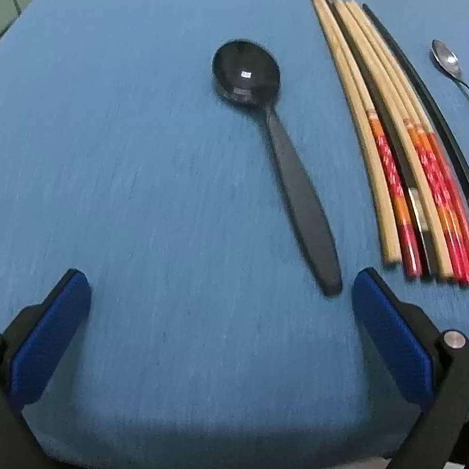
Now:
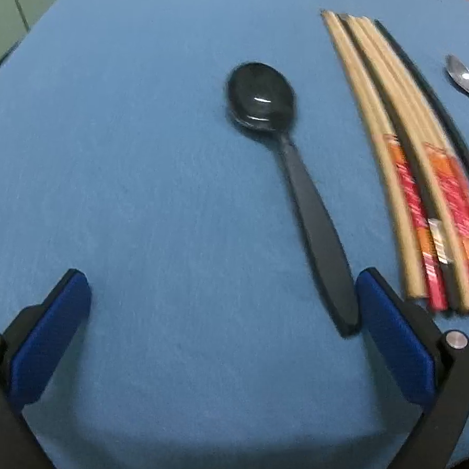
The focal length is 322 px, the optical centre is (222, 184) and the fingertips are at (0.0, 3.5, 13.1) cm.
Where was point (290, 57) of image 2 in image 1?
[278, 37]
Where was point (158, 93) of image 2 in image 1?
[148, 71]
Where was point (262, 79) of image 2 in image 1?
[248, 55]
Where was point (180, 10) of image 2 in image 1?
out of view
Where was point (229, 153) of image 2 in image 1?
[216, 127]
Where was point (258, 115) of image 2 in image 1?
[243, 89]
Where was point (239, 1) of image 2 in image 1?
out of view
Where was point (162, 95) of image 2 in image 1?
[152, 72]
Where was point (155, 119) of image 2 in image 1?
[144, 95]
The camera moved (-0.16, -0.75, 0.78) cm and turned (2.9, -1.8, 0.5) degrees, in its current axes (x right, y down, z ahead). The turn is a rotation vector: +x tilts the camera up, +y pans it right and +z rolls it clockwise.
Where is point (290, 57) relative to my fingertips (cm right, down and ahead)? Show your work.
In image 1: (278, 37)
Lens distortion: too large to triangulate
Estimated depth ≈ 20.3 cm
Right of the camera ≈ 4.7 cm
Down from the camera ≈ -8.6 cm
From the fingertips = (right, down, depth) - fingertips = (4.7, -8.6, 20.3) - (0.0, 3.5, 13.1) = (4.7, -12.1, 7.2) cm
Between the fingers? no
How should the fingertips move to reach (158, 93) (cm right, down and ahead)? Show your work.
In image 1: (148, 71)
Lens distortion: small
Without the rotation = (148, 71) rotated by (-2.9, 1.8, -0.5) degrees = (159, 90)
Shift in y = 90 - 93 = -3 px, too small to triangulate
Estimated depth ≈ 18.6 cm
Right of the camera ≈ -3.8 cm
Down from the camera ≈ -5.5 cm
From the fingertips = (right, down, depth) - fingertips = (-3.8, -5.5, 18.6) - (0.0, 3.5, 13.1) = (-3.8, -9.0, 5.5) cm
Between the fingers? no
